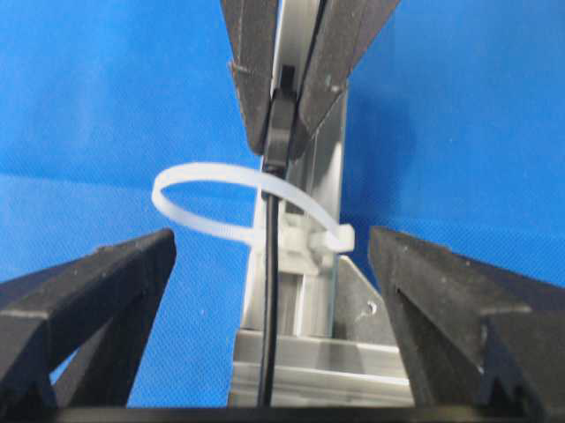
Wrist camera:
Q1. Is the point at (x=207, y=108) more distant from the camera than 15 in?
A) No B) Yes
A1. A)

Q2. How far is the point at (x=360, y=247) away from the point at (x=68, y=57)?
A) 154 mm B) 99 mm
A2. A)

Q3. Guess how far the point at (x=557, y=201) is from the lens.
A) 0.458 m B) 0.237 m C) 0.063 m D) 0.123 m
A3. B)

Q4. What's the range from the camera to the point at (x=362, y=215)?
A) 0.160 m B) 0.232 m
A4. B)

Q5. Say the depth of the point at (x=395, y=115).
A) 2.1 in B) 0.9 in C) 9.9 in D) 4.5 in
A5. C)

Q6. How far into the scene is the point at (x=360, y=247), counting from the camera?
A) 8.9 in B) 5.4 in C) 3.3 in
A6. A)

